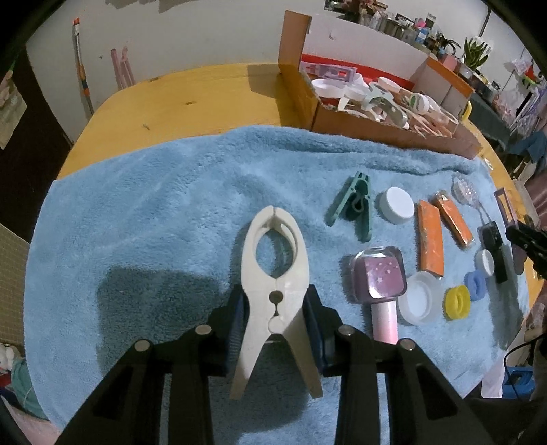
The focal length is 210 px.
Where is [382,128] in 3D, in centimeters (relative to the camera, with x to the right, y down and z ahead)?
(9.8, -9.9, 15.3)

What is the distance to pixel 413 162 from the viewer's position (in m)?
0.17

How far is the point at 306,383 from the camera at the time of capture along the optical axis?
0.09 metres

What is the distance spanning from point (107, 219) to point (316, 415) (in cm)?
21.1

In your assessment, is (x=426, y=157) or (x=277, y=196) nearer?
(x=277, y=196)

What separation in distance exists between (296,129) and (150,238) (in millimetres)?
146

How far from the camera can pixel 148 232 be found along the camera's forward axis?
12.9 cm

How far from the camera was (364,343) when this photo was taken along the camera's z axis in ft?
0.22

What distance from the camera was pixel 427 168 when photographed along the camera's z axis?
177 mm

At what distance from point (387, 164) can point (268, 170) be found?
0.381 ft

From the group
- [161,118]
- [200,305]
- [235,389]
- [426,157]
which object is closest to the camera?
[235,389]

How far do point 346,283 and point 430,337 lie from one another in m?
0.09

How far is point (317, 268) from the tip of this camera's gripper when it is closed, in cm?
3.2

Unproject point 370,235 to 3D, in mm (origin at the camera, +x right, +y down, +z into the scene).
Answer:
(67, -1, 135)

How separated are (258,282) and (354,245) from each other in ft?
0.25

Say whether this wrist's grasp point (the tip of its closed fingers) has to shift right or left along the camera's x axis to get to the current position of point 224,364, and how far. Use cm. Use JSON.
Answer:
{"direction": "left", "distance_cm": 1.8}

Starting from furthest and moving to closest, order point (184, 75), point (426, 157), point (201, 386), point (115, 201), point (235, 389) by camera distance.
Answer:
point (184, 75) > point (426, 157) > point (115, 201) > point (235, 389) > point (201, 386)

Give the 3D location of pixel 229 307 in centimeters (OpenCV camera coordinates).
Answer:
(-2.1, 3.3, 9.3)

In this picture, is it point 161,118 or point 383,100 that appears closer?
point 383,100

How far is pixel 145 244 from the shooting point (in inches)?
4.83

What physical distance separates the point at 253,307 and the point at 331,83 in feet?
0.78

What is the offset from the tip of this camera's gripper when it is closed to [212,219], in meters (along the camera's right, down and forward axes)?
(-0.043, -0.047, 0.010)

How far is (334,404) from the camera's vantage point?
3.83 inches

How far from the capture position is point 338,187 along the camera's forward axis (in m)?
0.16

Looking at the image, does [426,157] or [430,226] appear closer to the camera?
[430,226]

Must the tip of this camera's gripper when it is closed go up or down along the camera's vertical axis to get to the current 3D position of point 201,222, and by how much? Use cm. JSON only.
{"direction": "up", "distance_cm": 4.5}

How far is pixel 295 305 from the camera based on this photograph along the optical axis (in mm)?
103
